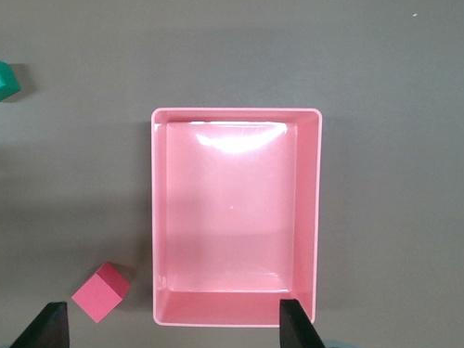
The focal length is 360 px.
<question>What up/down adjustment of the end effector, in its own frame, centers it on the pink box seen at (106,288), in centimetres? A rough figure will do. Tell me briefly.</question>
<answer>It's 17 centimetres down in the gripper's frame.</answer>
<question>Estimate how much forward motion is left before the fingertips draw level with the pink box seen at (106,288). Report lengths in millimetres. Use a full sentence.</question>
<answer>Moving straight along its axis, the tool tip reaches the level of the pink box seen at (106,288) after 393 millimetres.</answer>
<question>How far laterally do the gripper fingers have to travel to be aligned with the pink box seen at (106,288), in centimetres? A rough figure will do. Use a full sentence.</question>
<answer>The left-right offset of the pink box seen at (106,288) with respect to the end effector is 13 centimetres to the left.</answer>
